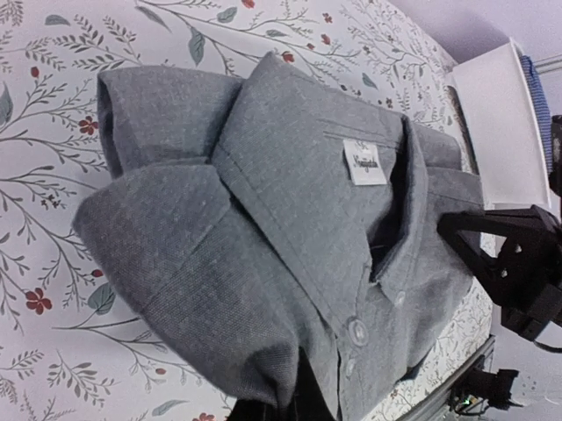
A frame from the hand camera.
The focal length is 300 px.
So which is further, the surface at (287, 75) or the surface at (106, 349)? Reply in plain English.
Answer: Comparing the surface at (287, 75) with the surface at (106, 349), the object at greater depth is the surface at (106, 349).
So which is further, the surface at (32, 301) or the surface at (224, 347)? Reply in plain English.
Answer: Comparing the surface at (32, 301) with the surface at (224, 347), the object at greater depth is the surface at (32, 301).
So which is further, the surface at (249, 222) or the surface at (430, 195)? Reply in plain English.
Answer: Comparing the surface at (249, 222) with the surface at (430, 195), the object at greater depth is the surface at (430, 195).
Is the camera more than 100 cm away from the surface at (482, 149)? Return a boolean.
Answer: false
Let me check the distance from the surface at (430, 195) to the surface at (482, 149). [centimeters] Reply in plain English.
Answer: The straight-line distance between the surface at (430, 195) and the surface at (482, 149) is 44.9 cm.
